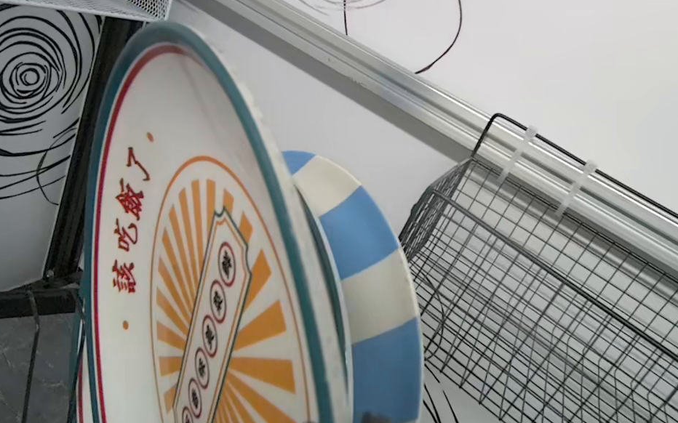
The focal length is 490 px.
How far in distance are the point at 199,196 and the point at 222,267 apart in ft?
0.083

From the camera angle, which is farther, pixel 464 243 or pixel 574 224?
pixel 464 243

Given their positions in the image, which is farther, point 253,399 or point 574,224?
point 574,224

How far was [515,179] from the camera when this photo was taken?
0.399 metres

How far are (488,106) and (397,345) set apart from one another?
287 mm

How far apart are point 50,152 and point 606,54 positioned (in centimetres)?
60.3

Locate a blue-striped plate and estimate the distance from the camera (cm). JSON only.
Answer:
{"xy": [368, 259], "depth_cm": 22.4}

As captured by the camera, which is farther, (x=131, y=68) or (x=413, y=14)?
(x=413, y=14)

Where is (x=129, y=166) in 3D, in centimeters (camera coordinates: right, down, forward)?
(-8.4, -1.8, 19.6)

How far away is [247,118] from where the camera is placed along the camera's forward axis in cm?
9.6

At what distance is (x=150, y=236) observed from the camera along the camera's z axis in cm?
19.9

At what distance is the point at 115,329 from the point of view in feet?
0.736

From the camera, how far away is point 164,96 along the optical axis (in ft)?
0.551

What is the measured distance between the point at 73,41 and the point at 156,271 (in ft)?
1.485

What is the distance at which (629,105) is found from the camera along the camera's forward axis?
1.254ft

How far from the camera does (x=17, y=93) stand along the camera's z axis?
51.5 centimetres

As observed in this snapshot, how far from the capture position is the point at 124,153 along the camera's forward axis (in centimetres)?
19.5

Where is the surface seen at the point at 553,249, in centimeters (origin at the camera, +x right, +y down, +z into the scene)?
(17.9, 2.8, 41.0)
